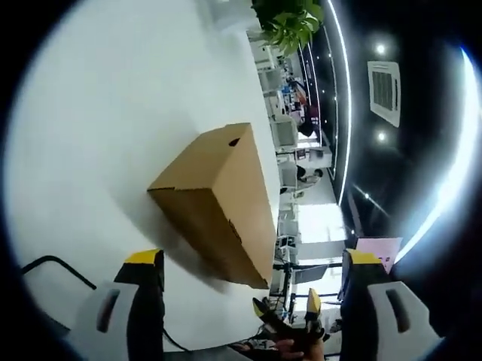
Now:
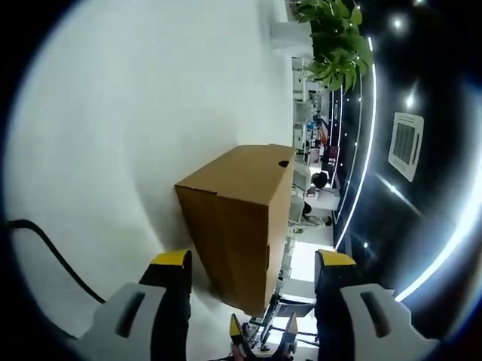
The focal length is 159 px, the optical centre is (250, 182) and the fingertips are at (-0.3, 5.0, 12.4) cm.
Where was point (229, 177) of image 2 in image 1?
[185, 166]
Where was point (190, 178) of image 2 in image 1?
[158, 179]
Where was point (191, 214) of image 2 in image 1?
[168, 210]
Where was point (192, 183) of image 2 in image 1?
[158, 184]
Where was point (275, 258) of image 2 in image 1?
[260, 230]
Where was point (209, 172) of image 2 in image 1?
[172, 168]
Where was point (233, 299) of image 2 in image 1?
[237, 277]
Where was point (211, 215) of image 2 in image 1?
[181, 209]
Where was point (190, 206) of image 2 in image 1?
[164, 203]
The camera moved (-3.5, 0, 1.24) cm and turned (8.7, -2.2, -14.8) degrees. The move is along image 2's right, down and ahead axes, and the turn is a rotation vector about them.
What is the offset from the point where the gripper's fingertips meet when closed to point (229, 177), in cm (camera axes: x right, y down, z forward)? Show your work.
Same point in image 1: (185, 166)
Lens distortion: too large to triangulate
Estimated depth: about 14.4 cm
Right of the camera = (x - centre x) * depth / focal length = (229 - 250) * 14.4 / 159 = -1.9 cm
Down from the camera = (y - centre y) * depth / focal length = (177 - 182) * 14.4 / 159 = -0.5 cm
From the fingertips = (right, down, depth) - fingertips = (-1.9, -0.5, 14.4) - (-0.3, 5.0, 12.4) = (-1.6, -5.5, 2.0) cm
Between the fingers? no
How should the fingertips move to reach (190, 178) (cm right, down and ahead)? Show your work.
Same point in image 1: (158, 179)
Lens distortion: too large to triangulate
Estimated depth: about 14.8 cm
Right of the camera: about -5.9 cm
Down from the camera: about -0.4 cm
From the fingertips = (right, down, depth) - fingertips = (-5.9, -0.4, 14.8) - (-0.3, 5.0, 12.4) = (-5.6, -5.4, 2.4) cm
Between the fingers? no
